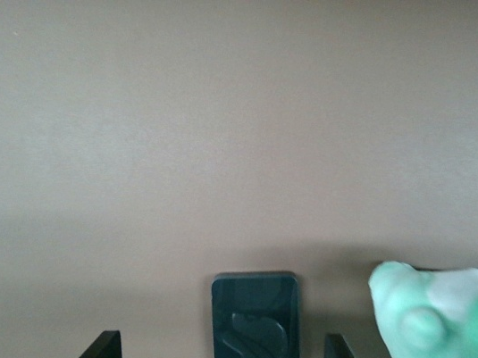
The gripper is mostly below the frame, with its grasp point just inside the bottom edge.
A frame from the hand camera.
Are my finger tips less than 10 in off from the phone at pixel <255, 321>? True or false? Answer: true
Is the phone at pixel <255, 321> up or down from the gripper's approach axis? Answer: down
